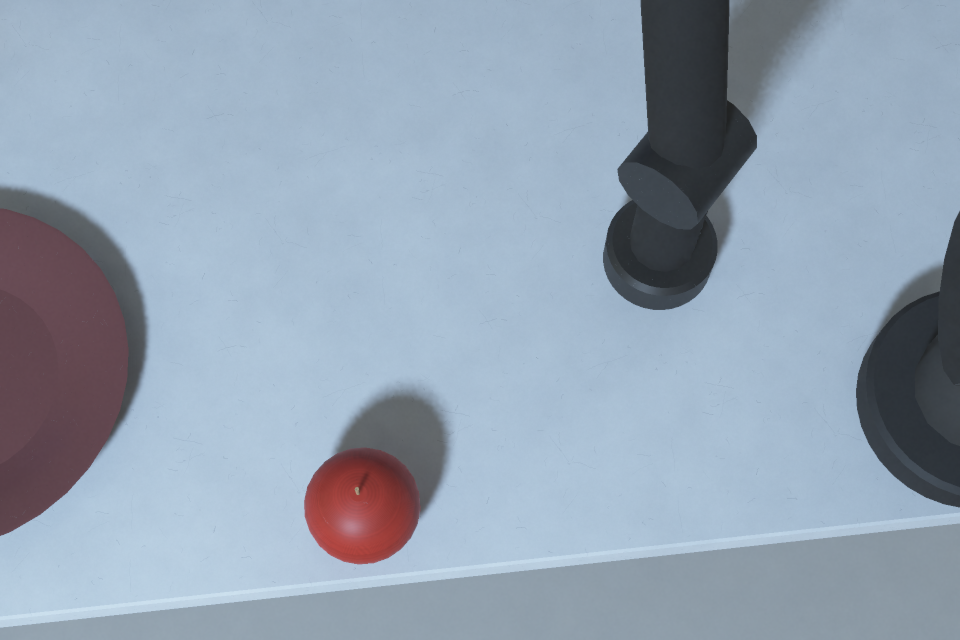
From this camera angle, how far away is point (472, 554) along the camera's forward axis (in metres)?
0.93

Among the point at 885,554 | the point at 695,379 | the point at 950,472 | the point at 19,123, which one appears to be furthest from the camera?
the point at 885,554

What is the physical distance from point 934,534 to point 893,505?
89.1 cm

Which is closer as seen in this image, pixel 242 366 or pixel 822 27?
pixel 242 366

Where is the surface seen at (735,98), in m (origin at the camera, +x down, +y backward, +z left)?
(-0.161, -1.045, -0.186)

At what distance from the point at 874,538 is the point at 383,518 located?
1058 mm

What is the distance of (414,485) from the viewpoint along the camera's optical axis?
89.9 centimetres

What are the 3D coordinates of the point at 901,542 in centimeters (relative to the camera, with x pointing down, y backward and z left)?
(27.4, -176.7, -51.9)

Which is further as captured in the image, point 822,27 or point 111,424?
point 822,27

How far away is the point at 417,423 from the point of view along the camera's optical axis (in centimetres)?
96.0

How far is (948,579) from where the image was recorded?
68.95 inches

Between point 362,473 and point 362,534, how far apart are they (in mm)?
37

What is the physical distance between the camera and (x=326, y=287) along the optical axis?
993 mm

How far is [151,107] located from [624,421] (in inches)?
16.15

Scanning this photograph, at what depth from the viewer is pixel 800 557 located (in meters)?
1.76

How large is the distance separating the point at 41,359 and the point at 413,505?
282 mm

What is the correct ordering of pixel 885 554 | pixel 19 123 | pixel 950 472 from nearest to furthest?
pixel 950 472 < pixel 19 123 < pixel 885 554

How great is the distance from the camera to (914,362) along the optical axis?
93.7cm

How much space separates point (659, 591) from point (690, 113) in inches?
42.33

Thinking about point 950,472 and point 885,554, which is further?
point 885,554

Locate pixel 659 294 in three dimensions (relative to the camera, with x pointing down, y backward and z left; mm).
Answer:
(-17, -958, -120)

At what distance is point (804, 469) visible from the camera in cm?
94.8

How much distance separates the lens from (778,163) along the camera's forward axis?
102.6cm
